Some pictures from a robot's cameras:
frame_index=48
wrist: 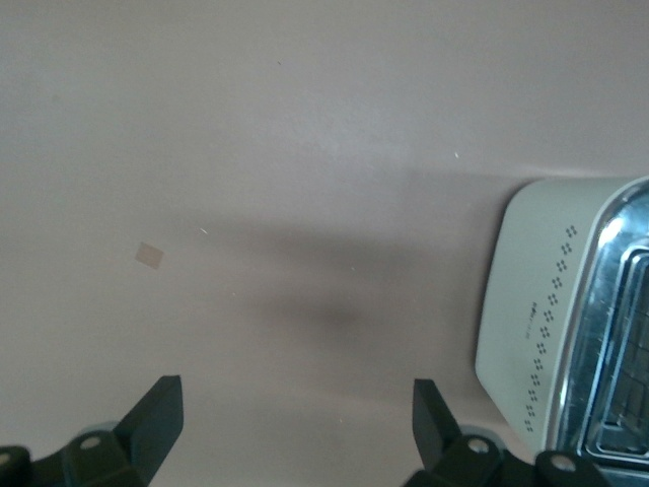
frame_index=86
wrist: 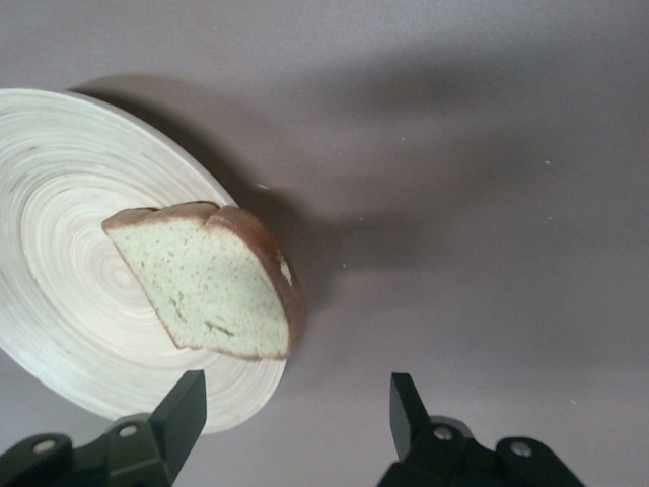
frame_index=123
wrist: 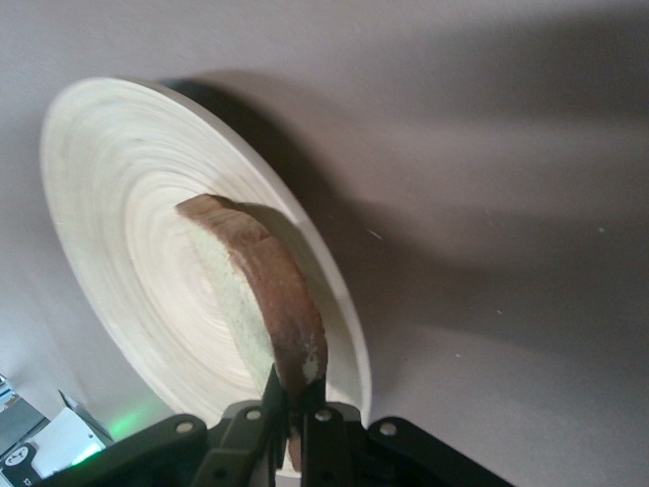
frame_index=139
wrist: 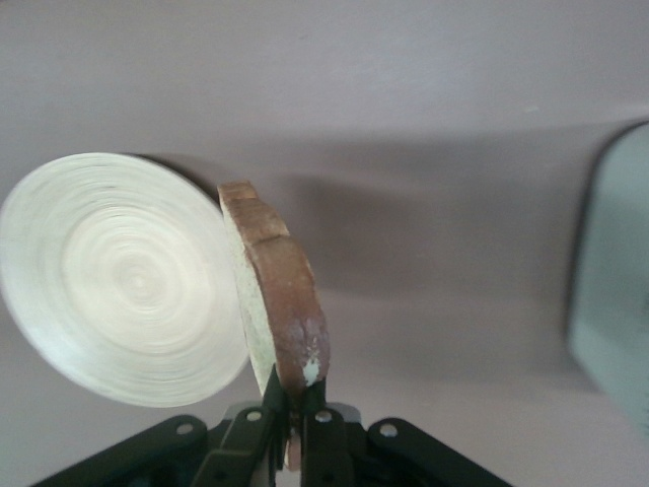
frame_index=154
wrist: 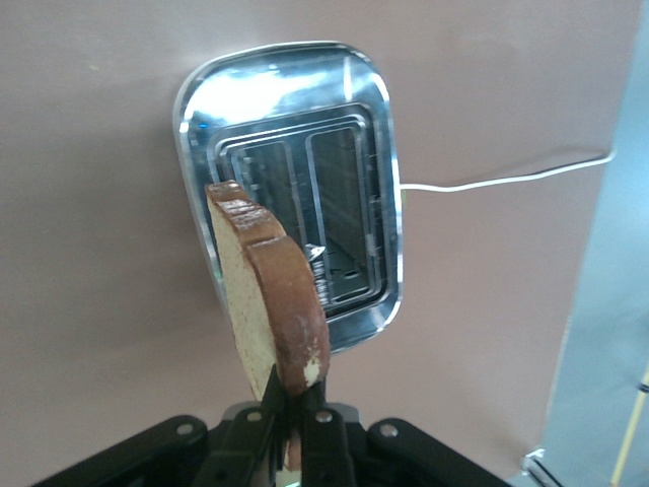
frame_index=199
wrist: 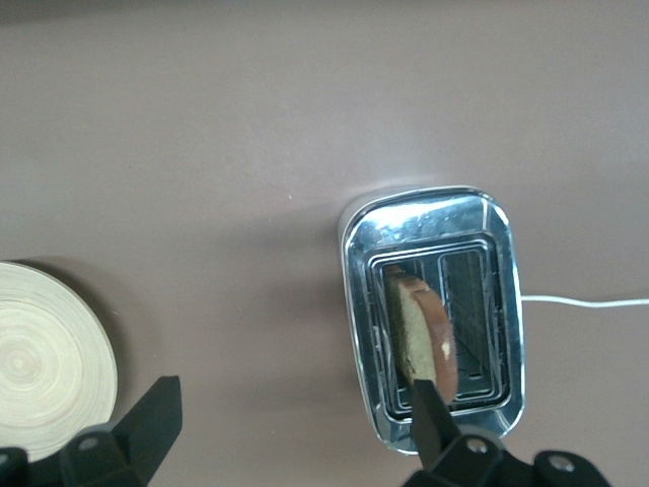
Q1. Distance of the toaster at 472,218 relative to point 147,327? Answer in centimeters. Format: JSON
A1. {"estimate_cm": 45.3}

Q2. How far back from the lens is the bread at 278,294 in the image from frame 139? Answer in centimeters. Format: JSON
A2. {"estimate_cm": 13.5}

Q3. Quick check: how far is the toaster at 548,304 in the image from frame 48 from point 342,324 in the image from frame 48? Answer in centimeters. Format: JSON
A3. {"estimate_cm": 22.4}

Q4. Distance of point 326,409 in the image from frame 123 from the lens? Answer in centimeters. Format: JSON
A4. {"estimate_cm": 12.2}

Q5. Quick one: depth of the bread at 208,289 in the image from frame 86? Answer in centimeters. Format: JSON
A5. {"estimate_cm": 24.8}

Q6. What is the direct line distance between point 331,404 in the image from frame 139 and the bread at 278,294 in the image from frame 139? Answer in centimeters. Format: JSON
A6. {"estimate_cm": 4.3}

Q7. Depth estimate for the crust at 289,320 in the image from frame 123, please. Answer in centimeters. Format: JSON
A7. {"estimate_cm": 13.9}

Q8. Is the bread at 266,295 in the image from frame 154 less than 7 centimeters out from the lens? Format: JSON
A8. {"estimate": false}

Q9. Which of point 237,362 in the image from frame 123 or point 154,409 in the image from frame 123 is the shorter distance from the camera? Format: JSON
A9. {"estimate": "point 237,362 in the image from frame 123"}

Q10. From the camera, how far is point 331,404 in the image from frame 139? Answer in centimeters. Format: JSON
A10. {"estimate_cm": 13.8}

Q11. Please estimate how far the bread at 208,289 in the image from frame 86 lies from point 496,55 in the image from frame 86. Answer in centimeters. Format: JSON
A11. {"estimate_cm": 21.1}

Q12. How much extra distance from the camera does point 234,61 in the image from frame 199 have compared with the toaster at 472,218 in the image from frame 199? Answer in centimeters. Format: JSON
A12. {"estimate_cm": 15.6}

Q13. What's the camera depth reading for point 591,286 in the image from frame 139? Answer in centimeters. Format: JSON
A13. {"estimate_cm": 35.5}

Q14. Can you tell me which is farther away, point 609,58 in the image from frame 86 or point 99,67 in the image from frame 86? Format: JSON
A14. {"estimate": "point 99,67 in the image from frame 86"}

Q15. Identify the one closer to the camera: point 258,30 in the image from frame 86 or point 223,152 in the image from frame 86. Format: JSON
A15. {"estimate": "point 258,30 in the image from frame 86"}

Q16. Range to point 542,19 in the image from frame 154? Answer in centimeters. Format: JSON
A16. {"estimate_cm": 51.5}

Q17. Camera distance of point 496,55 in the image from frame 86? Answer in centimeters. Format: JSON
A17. {"estimate_cm": 20.1}

